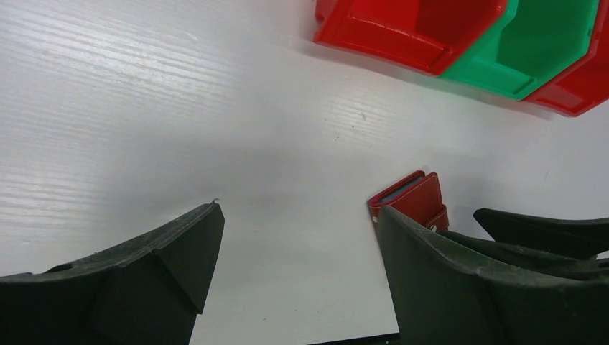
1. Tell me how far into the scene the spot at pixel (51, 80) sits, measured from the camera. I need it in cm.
Roughly 17.5 centimetres.
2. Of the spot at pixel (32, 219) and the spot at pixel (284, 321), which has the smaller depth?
That would be the spot at pixel (32, 219).
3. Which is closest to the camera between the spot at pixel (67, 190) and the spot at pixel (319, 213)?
It's the spot at pixel (67, 190).
